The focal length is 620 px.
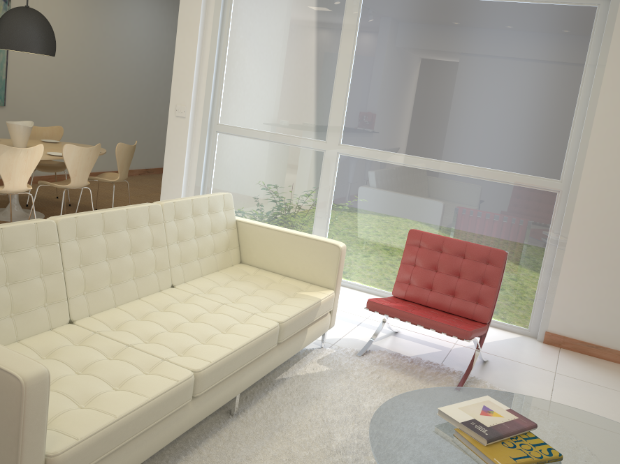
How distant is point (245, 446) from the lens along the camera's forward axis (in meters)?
2.93

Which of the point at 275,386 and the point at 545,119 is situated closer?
the point at 275,386

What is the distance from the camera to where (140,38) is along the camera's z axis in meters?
9.53

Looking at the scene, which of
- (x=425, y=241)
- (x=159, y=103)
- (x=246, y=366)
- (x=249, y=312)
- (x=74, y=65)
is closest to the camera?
(x=246, y=366)

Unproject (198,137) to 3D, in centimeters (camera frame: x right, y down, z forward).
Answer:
(-110, -93, 605)

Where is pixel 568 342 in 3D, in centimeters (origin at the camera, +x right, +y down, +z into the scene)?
(200, 86, 489)

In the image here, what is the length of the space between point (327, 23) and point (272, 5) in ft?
1.92

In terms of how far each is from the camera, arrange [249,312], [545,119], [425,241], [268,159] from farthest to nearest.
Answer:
[268,159], [545,119], [425,241], [249,312]

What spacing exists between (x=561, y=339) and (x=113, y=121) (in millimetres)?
7192

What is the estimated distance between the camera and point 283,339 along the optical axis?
11.1ft

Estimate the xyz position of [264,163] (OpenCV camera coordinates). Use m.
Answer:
(-0.43, -0.65, 5.86)

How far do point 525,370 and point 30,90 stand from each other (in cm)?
684

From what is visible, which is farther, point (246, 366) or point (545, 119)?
point (545, 119)

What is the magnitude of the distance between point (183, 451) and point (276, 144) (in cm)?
349

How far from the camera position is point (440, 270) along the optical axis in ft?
14.3

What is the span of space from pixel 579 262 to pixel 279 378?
256 centimetres

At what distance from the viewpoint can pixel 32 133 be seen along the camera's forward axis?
7.22 m

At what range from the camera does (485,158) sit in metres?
5.02

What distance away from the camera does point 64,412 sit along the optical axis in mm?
2184

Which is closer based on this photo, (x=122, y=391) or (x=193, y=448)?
(x=122, y=391)

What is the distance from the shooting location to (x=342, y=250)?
158 inches

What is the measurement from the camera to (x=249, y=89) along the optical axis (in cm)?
582

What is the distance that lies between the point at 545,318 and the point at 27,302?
12.6 feet
